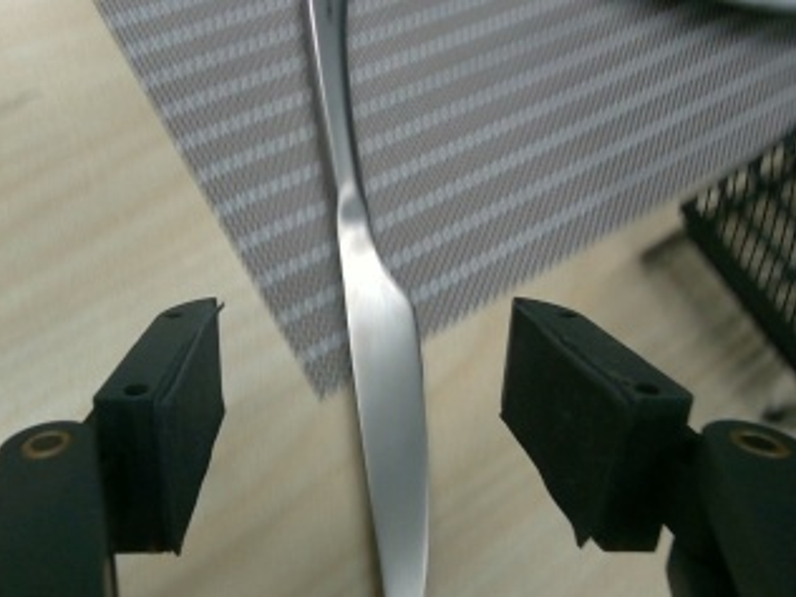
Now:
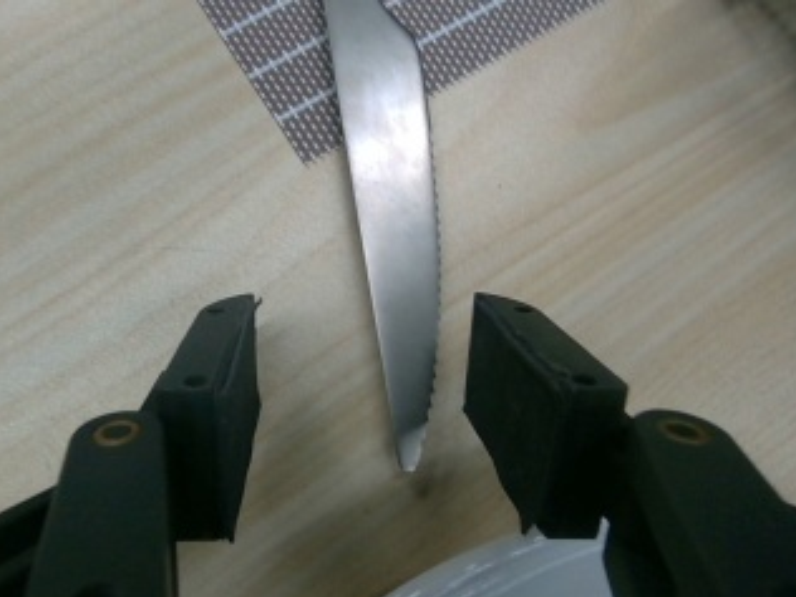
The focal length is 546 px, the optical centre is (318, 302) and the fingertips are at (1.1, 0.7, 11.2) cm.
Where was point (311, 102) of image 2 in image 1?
[312, 304]
